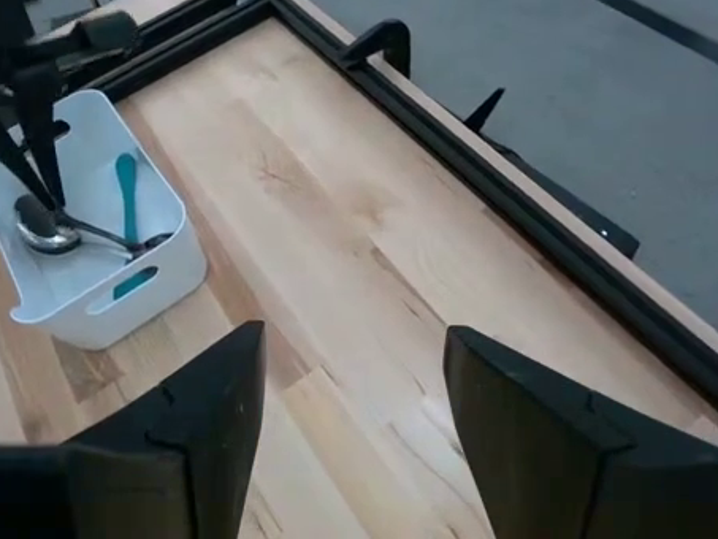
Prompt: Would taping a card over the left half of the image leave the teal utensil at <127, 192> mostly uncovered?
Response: No.

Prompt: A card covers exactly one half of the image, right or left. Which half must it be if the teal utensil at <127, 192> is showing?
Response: Right.

